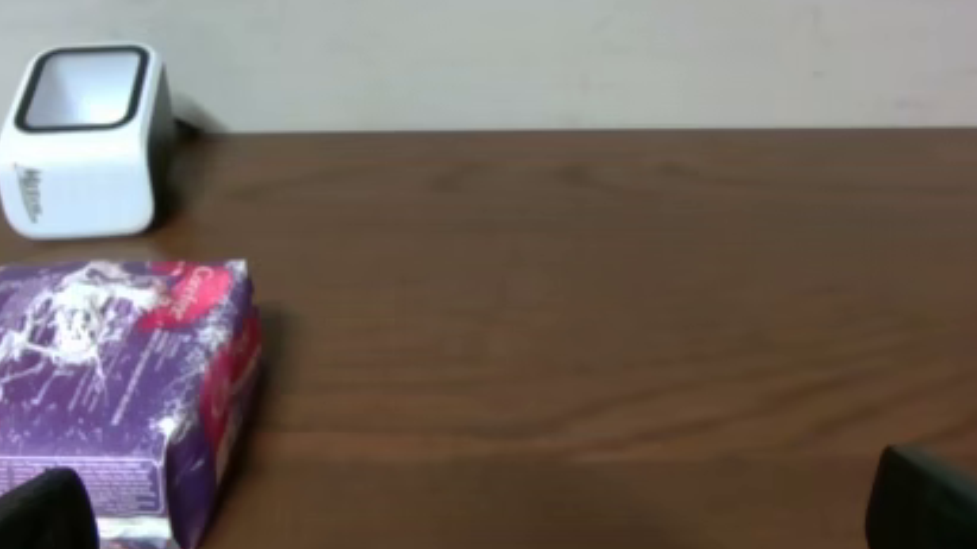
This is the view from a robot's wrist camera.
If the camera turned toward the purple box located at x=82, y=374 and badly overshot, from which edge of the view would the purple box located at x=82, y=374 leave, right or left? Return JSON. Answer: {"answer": "right"}
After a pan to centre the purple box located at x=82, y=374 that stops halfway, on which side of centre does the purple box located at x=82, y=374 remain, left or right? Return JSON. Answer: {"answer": "left"}
